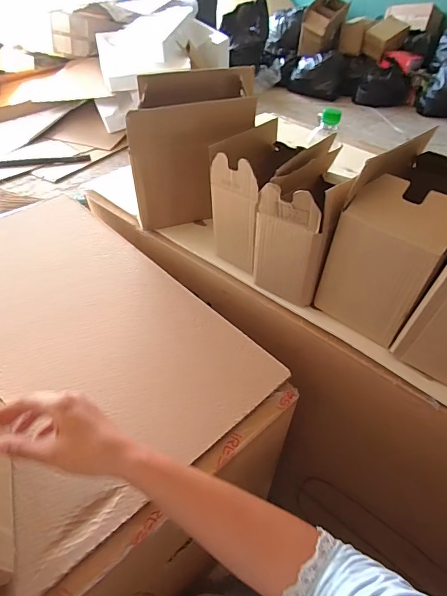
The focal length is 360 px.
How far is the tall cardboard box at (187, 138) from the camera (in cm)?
67.3
